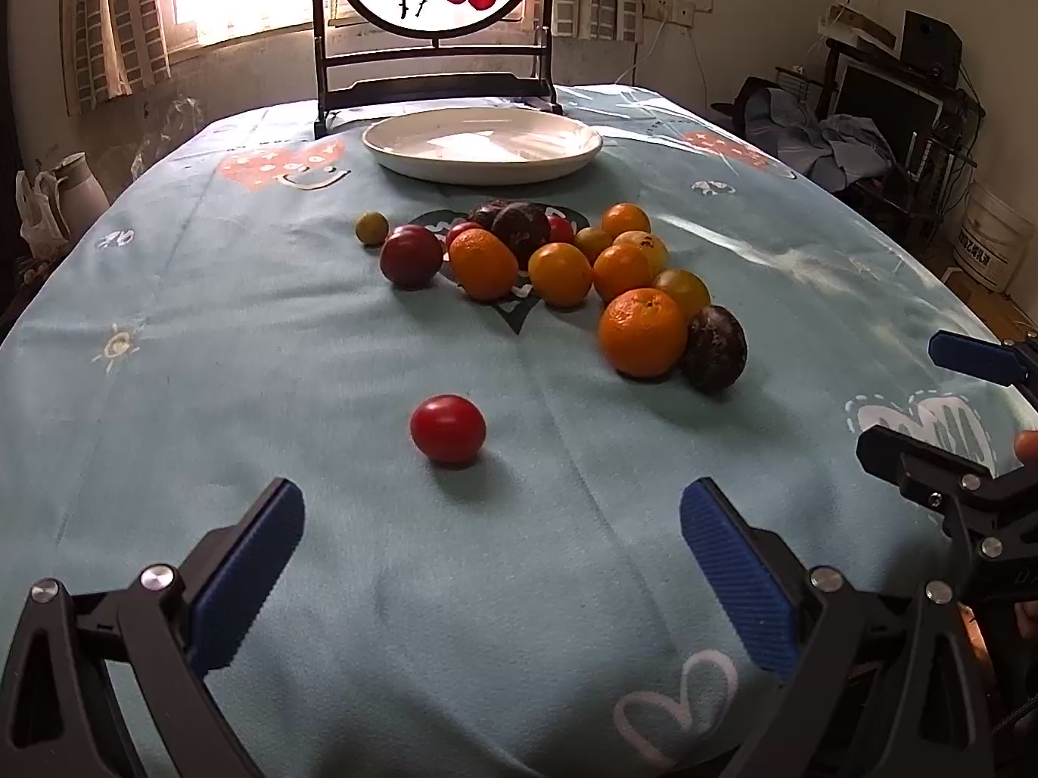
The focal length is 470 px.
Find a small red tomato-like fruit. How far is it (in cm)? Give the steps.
Position in the image: (445, 426)
Edge pixels: (422, 403), (475, 455)
Size in pixels = √((475 − 422)² + (455 − 403)²) = 74 px
Actual size ≈ 3.0 cm
Depth = focal length × actual size ÷ size in pixels = 470 × 3.0 ÷ 74 = 19.1 cm
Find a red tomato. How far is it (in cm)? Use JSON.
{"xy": [559, 228], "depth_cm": 31.2}
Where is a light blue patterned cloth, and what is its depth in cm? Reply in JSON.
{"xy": [492, 648], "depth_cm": 12.4}
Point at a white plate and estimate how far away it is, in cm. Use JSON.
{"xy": [467, 146], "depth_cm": 50.0}
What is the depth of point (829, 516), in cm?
15.1
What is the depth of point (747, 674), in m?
0.107
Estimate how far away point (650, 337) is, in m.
0.213
